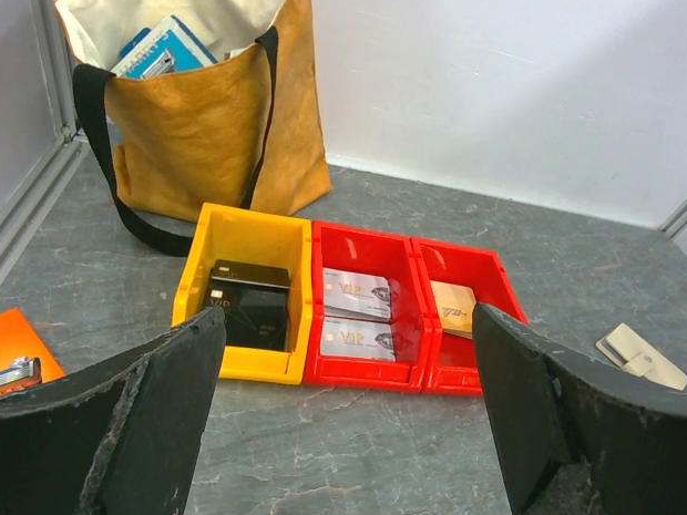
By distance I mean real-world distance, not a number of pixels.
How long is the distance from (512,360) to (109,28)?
0.59 meters

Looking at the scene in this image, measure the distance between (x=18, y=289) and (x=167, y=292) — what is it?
137mm

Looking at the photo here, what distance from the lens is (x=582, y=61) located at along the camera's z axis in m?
0.69

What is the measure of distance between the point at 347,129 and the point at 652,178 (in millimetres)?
633

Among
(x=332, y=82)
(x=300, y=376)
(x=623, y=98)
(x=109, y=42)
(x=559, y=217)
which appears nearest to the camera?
(x=300, y=376)

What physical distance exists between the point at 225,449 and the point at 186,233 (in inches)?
10.80

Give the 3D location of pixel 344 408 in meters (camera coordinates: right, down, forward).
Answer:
(0.001, 0.149, 0.429)

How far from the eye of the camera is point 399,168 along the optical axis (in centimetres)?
79.2

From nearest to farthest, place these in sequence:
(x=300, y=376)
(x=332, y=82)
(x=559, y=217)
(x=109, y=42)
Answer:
(x=300, y=376), (x=109, y=42), (x=332, y=82), (x=559, y=217)

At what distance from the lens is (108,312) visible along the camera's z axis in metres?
0.44

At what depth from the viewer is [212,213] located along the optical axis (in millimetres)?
467

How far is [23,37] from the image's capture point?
53.3 cm

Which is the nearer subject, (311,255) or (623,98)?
(311,255)

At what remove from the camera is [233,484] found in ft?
1.16

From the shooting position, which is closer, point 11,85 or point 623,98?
point 11,85

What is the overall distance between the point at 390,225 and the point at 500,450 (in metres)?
0.56

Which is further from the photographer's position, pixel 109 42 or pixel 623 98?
pixel 623 98

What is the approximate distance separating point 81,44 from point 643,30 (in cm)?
77.4

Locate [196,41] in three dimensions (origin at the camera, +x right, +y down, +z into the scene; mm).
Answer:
(-174, -256, 515)

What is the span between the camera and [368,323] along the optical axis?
1.659ft

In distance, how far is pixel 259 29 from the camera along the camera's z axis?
55.5 cm

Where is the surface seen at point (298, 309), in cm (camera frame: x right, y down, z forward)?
(-4.4, 5.1, 42.5)

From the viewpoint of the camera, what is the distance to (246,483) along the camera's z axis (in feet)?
1.17
